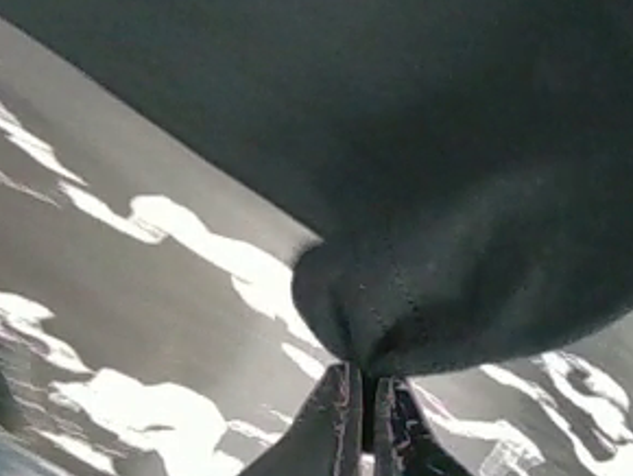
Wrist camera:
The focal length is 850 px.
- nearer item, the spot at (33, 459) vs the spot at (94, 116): spot at (94, 116)
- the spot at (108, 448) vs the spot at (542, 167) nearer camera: spot at (542, 167)
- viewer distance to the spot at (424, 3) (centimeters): 17.8
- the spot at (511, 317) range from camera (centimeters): 20.1
